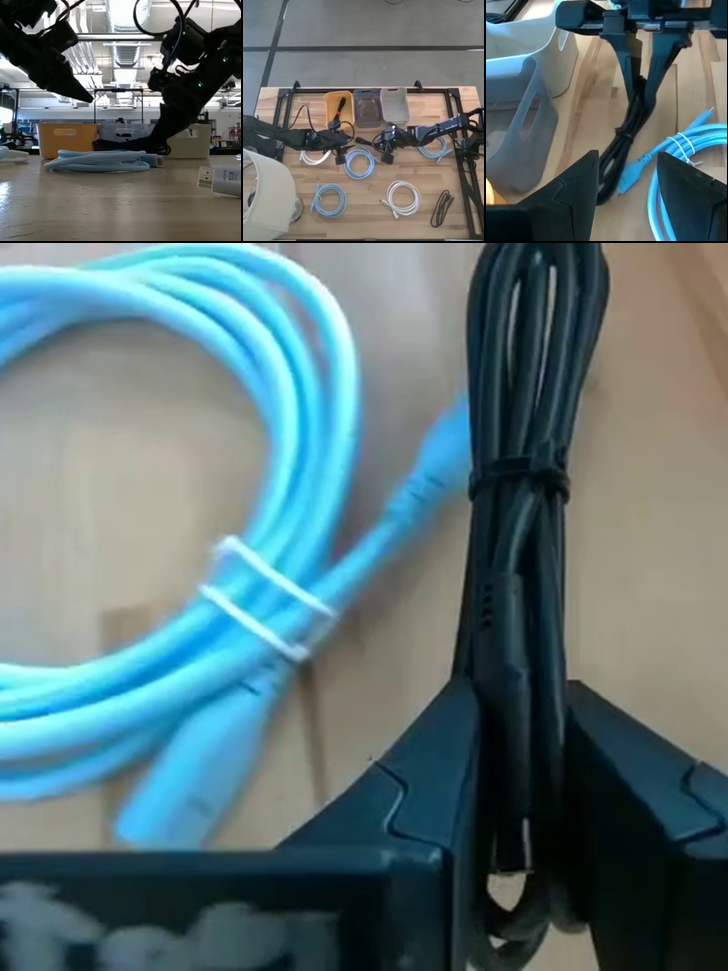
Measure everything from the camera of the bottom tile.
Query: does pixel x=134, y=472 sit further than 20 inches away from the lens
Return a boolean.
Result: False
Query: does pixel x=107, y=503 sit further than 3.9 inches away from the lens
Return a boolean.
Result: True
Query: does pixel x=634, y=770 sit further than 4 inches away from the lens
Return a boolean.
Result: False
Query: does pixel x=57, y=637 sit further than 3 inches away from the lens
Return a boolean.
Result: True
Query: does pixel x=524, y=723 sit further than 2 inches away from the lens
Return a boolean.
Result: True
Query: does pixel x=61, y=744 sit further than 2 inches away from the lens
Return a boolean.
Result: True
